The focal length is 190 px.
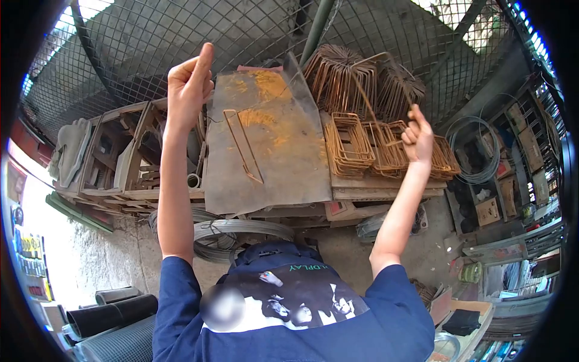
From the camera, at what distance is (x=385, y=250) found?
384 millimetres

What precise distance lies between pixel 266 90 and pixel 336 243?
4.254 feet

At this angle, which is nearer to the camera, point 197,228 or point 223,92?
point 223,92

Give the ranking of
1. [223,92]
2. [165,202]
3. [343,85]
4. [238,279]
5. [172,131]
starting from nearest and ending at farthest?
1. [172,131]
2. [165,202]
3. [238,279]
4. [343,85]
5. [223,92]

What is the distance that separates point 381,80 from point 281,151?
523mm

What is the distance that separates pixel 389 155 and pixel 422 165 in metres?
0.279

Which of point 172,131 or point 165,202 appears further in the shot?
point 165,202

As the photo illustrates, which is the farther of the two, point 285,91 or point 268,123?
point 285,91

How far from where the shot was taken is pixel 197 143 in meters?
1.064

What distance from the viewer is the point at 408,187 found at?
1.143 feet

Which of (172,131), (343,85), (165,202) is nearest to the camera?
(172,131)

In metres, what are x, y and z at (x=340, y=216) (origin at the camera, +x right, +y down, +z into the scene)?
(0.209, 0.153, 0.758)

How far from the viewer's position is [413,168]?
1.105 feet

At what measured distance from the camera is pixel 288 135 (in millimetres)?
598

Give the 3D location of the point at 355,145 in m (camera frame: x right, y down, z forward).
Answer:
(0.215, -0.119, 0.591)

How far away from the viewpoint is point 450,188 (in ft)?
5.752

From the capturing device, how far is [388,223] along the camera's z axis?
0.380 meters

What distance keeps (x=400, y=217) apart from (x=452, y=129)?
2.040 m

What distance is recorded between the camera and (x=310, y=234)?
4.732 feet

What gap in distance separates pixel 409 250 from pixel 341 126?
1672mm

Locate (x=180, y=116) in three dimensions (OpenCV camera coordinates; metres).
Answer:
(-0.136, -0.078, 0.187)

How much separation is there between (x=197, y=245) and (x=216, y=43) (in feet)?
4.069

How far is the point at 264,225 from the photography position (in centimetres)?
90.5
